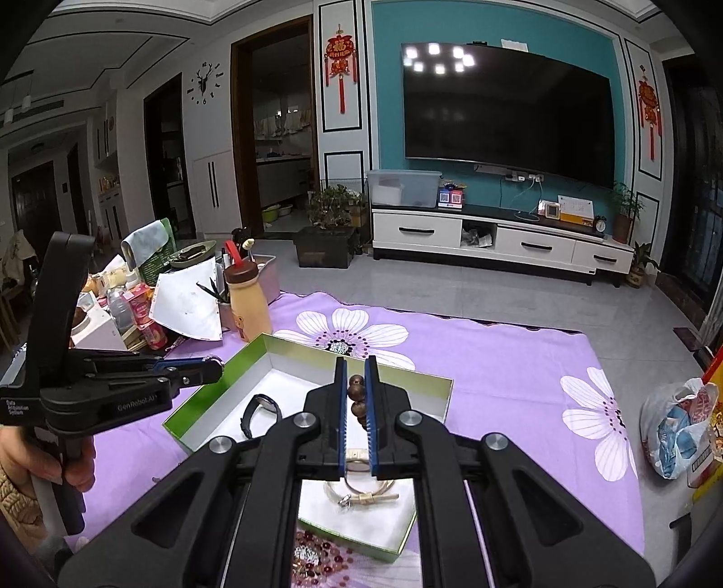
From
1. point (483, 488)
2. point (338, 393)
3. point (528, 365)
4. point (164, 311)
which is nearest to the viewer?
point (483, 488)

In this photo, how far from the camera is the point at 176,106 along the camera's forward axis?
2.548m

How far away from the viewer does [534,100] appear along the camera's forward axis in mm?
1289

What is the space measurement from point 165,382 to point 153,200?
161.23 inches

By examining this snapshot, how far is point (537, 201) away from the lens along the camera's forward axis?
1668 millimetres

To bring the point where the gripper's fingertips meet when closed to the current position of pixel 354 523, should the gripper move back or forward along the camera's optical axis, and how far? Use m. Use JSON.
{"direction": "forward", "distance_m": 0.079}

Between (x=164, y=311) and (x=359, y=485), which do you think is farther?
(x=164, y=311)

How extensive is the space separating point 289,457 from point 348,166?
7.231 feet

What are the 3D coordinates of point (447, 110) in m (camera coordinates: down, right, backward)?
(-1.277, 0.623, -1.560)

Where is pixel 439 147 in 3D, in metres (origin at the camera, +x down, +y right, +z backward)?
(-1.032, 0.575, -1.705)

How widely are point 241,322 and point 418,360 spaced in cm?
31.4

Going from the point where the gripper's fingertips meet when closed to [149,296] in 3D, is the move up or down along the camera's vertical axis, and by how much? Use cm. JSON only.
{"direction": "up", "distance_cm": 3.1}

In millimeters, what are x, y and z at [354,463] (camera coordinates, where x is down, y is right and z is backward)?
(178, -4, -253)

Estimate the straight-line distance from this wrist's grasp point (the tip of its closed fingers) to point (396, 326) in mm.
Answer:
400

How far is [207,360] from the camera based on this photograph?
19.4 centimetres

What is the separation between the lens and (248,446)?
0.227 feet

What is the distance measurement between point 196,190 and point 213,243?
2.639m

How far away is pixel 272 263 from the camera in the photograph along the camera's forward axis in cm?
59.8

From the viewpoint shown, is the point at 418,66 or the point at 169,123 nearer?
the point at 418,66

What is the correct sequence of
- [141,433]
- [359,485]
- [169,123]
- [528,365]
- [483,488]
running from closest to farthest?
[483,488]
[359,485]
[141,433]
[528,365]
[169,123]

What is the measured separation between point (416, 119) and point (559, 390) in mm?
1921

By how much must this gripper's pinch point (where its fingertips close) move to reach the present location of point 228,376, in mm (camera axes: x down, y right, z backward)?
(74, -173, -202)

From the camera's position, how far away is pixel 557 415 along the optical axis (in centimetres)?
29.3

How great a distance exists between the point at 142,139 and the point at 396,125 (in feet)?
10.791

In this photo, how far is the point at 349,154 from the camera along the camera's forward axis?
195.6 cm

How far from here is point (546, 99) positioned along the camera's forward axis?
1.245 meters
